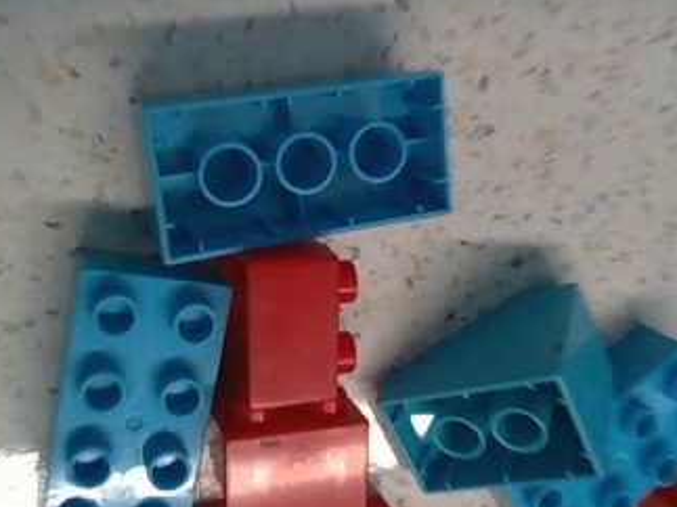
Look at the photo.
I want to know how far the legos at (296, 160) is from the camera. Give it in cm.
approximately 17.1 cm
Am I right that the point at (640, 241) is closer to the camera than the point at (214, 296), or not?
no
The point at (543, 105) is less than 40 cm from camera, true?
yes
